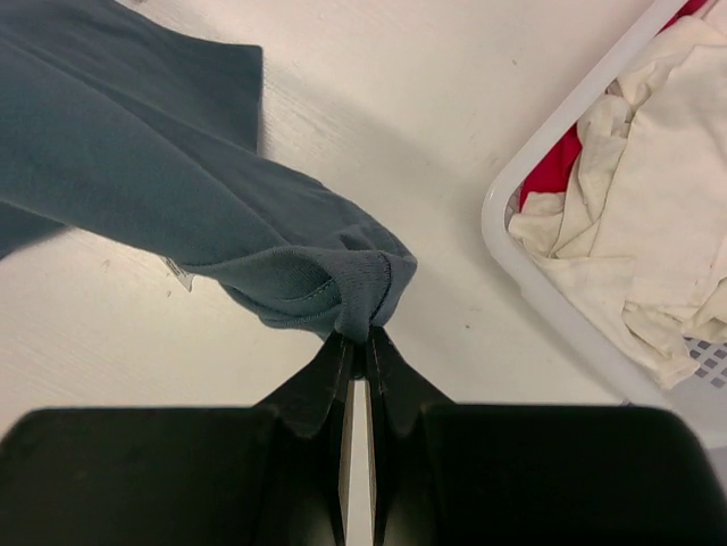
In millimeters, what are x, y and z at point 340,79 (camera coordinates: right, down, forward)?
(-15, -149, 345)

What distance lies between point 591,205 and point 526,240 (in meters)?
0.053

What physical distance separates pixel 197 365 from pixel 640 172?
1.240ft

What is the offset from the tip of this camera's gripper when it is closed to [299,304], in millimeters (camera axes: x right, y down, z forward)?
(-21, -9, 10)

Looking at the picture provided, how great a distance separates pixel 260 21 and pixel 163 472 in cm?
36.7

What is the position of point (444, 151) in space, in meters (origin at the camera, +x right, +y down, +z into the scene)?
(0.069, -0.097, 0.364)

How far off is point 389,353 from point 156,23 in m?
0.331

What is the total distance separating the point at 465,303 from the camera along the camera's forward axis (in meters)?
0.391

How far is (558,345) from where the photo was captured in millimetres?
408

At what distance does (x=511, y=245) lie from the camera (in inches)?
10.86

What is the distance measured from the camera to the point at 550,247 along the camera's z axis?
0.353m

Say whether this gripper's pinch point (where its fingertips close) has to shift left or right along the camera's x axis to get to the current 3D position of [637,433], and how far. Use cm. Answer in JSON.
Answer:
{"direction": "right", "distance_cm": 2.0}

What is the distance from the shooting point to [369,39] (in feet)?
1.121

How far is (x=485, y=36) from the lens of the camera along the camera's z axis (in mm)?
349

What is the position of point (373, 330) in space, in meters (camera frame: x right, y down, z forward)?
(0.004, 0.018, 0.134)

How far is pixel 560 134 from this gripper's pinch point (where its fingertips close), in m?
0.198

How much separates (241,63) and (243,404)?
0.912 feet

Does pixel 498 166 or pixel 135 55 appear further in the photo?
pixel 498 166

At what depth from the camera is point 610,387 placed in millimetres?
421

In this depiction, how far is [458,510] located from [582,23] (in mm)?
420

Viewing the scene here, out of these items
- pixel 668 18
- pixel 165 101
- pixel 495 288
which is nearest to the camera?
pixel 668 18

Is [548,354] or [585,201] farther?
[548,354]

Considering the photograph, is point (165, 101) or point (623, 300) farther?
point (623, 300)

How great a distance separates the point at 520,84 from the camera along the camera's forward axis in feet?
1.177

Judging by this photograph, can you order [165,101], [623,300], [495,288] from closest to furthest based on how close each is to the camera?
1. [165,101]
2. [623,300]
3. [495,288]

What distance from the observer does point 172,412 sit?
0.113ft

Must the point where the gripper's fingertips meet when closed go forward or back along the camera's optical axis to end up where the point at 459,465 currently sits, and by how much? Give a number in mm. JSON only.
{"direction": "back", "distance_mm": 111}
